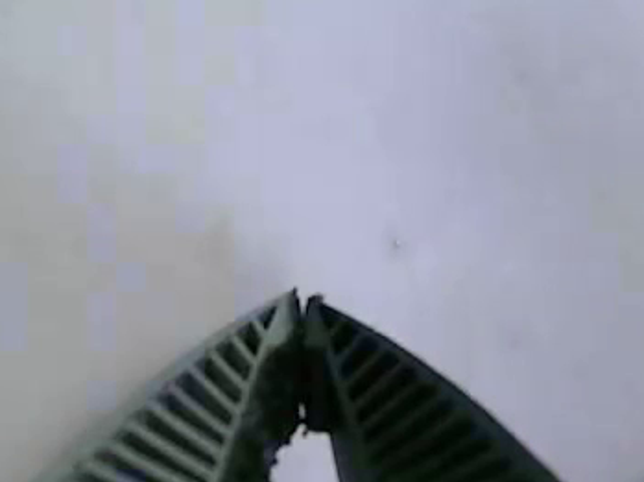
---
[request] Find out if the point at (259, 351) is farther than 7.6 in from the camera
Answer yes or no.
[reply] No
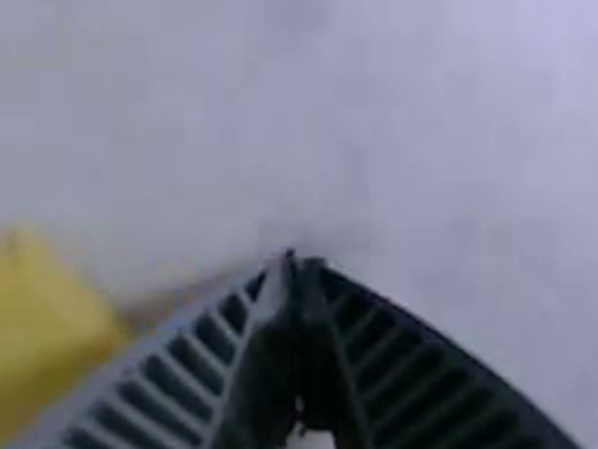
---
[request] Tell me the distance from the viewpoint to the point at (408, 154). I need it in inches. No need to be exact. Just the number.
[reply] 5
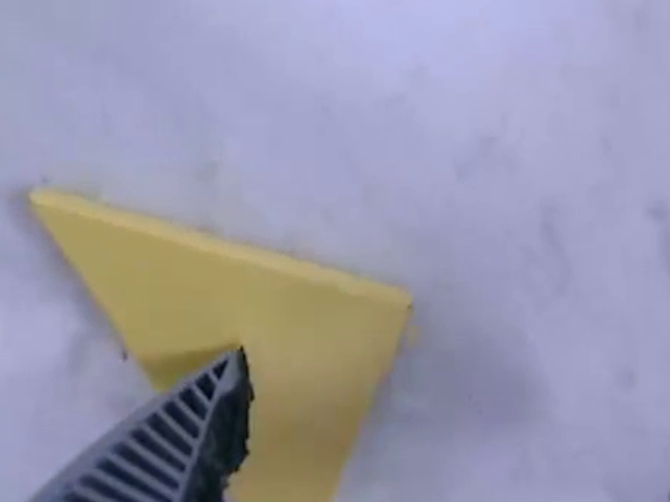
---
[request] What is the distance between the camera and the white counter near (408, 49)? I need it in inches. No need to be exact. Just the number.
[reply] 5
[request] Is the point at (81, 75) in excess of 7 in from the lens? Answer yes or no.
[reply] No
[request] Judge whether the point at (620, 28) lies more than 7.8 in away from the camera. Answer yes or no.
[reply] No
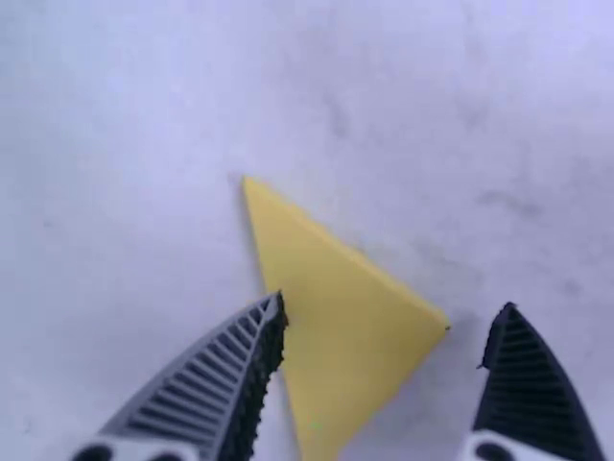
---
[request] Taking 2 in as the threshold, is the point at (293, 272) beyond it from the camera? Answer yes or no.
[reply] Yes
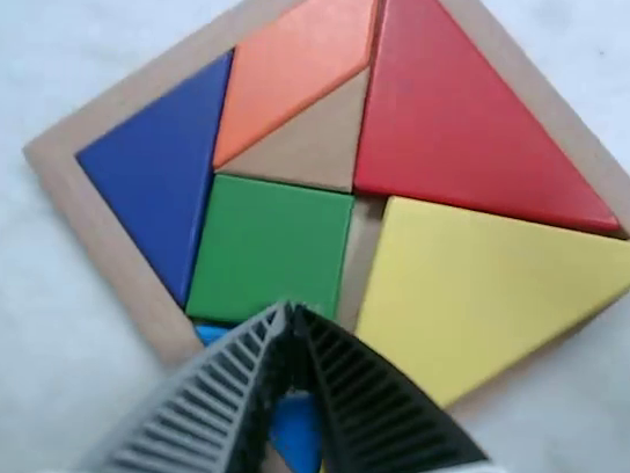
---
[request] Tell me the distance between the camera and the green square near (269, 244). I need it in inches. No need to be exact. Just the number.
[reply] 5
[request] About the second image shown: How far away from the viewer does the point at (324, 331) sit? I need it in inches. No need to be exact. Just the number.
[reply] 5
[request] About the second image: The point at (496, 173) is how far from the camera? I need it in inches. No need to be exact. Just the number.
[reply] 6
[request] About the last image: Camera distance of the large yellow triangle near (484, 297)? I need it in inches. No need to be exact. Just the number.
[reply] 5
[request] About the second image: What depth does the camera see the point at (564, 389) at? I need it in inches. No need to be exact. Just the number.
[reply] 6
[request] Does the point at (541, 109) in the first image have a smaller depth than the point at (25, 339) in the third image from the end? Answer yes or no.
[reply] No
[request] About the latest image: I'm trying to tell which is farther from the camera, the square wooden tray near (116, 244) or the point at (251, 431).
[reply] square wooden tray near (116, 244)
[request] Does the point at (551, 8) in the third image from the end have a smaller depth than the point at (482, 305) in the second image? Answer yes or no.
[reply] Yes
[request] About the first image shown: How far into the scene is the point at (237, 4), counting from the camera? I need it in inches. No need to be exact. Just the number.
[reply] 6
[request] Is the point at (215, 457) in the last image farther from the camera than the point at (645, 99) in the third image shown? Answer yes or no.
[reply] No
